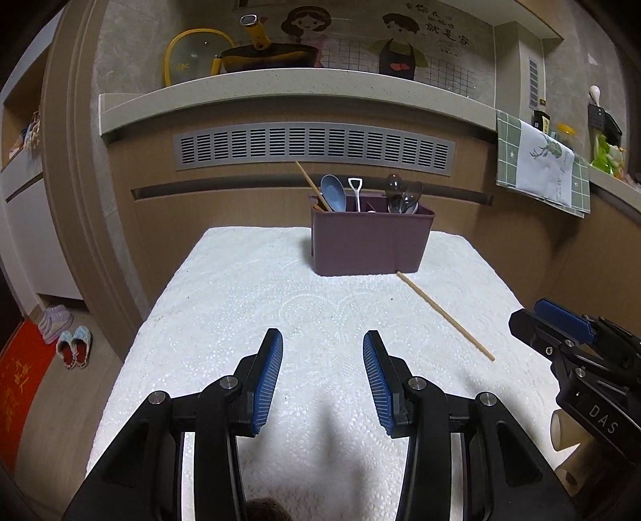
depth reading for the blue spoon seen at (333,192) (centimeters)	37.2
the grey vent seen at (315,144) camera range (centimeters)	42.5
pixel (293,188) observed depth (centimeters)	47.5
